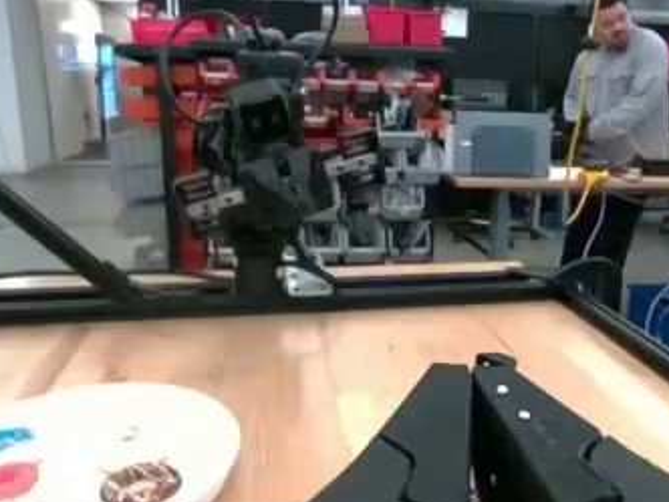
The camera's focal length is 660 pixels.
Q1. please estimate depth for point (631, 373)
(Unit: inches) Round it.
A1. Maybe 22in.

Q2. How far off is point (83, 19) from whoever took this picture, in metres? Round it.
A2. I'd say 4.78m.

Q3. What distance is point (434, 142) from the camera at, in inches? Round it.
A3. Estimated at 87in.

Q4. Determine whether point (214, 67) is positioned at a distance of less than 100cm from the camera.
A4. No

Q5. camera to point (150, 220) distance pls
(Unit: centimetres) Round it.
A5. Approximately 244cm.

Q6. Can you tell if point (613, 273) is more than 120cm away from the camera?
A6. No

